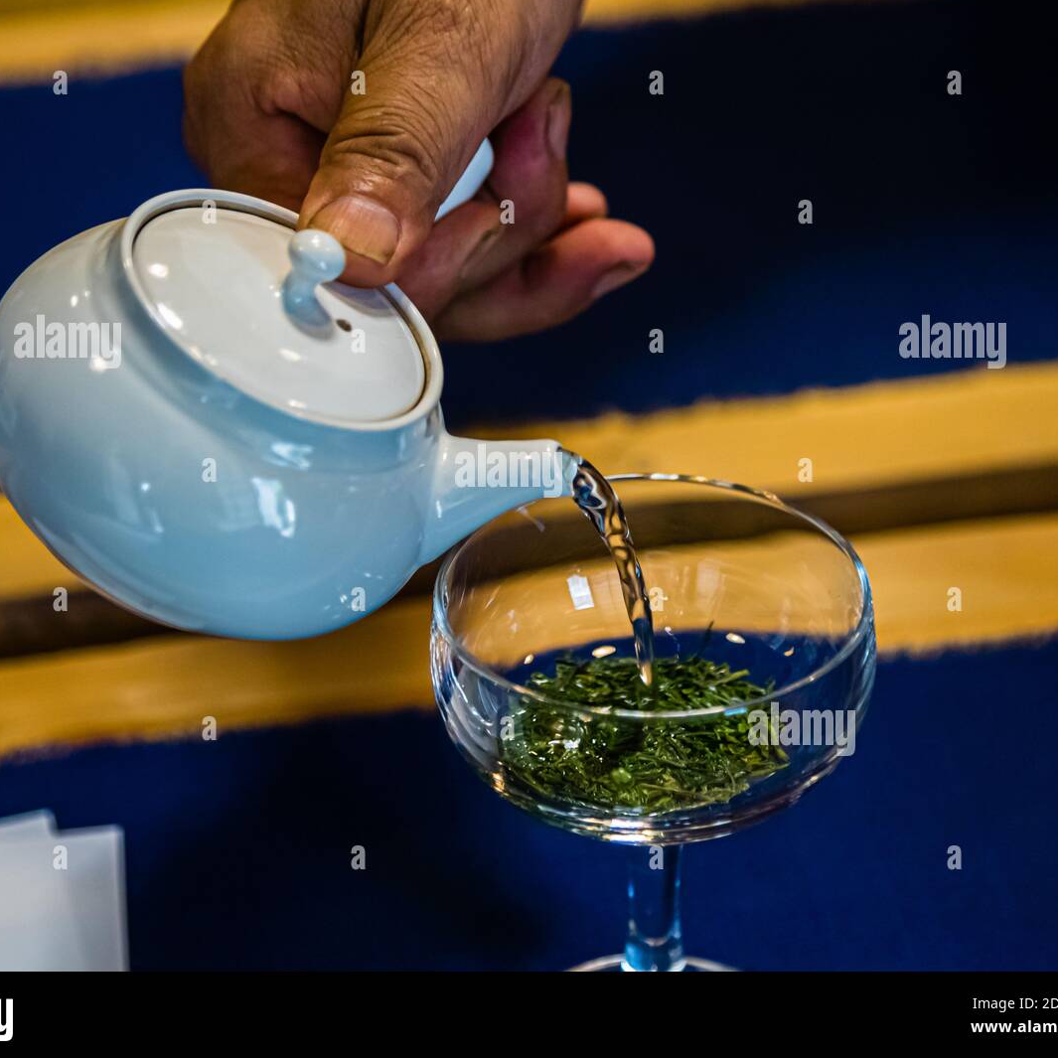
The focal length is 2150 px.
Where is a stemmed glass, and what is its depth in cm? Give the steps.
Pixel: (698, 609)
Opposite edges: (439, 702), (869, 621)
Size in the image = sqrt((869 - 439)^2 + (702 - 621)^2) = 438 px
True size ≈ 10.3 cm
Distance from the camera = focal length * true size / size in the image = 2150 * 10.3 / 438 = 50.6 cm
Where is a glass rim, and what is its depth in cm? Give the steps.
Pixel: (700, 712)
Opposite edges: (452, 647), (870, 589)
Size in the image = sqrt((870 - 452)^2 + (647 - 589)^2) = 422 px
True size ≈ 8.9 cm
Distance from the camera = focal length * true size / size in the image = 2150 * 8.9 / 422 = 45.3 cm
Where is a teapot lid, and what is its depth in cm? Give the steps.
Pixel: (275, 309)
Opposite edges: (128, 221), (422, 396)
Size in the image = sqrt((422 - 128)^2 + (396 - 221)^2) = 342 px
True size ≈ 6.5 cm
Distance from the camera = focal length * true size / size in the image = 2150 * 6.5 / 342 = 40.9 cm
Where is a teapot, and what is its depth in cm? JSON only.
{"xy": [233, 422], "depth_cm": 39.6}
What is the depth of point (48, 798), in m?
0.527
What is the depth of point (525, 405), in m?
0.641
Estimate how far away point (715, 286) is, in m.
0.680
